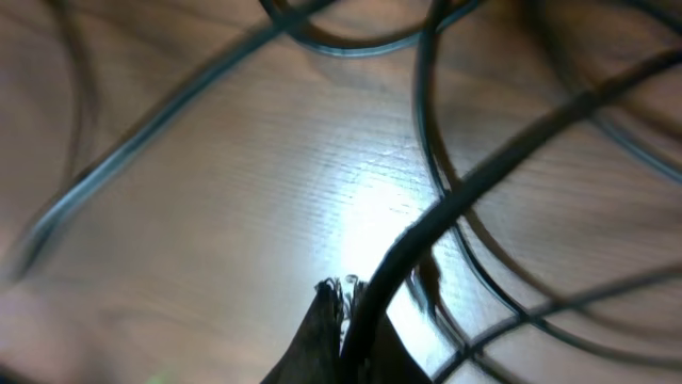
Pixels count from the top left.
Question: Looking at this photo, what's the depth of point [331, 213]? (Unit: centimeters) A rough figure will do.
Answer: 16 centimetres

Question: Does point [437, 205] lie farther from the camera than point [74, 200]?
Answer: Nope

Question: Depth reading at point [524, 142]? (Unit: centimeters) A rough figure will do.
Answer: 12 centimetres

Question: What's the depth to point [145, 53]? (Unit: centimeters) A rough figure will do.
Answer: 16 centimetres

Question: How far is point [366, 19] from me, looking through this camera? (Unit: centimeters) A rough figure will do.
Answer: 12 centimetres

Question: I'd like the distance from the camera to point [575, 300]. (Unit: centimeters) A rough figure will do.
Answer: 14 centimetres

